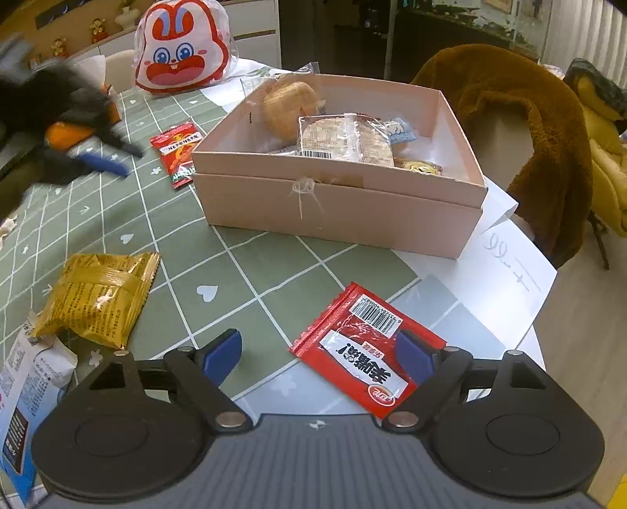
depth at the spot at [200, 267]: 8 in
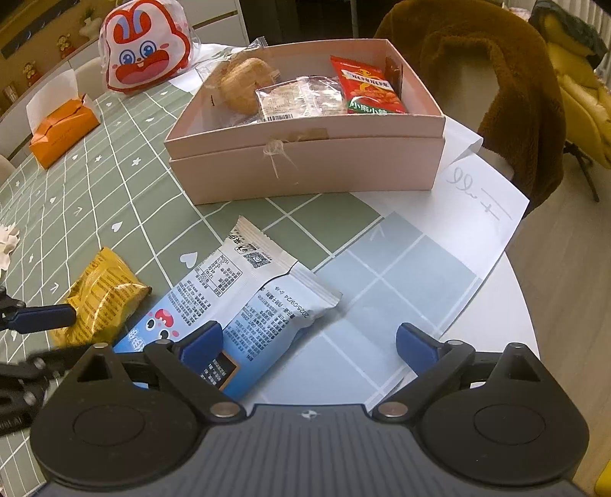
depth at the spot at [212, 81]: 9 in
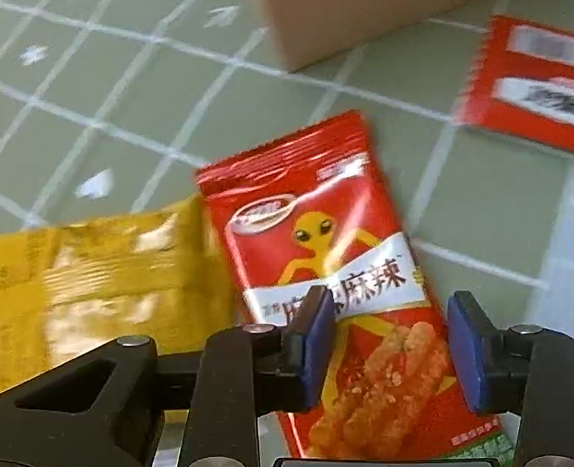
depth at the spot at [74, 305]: 7 in
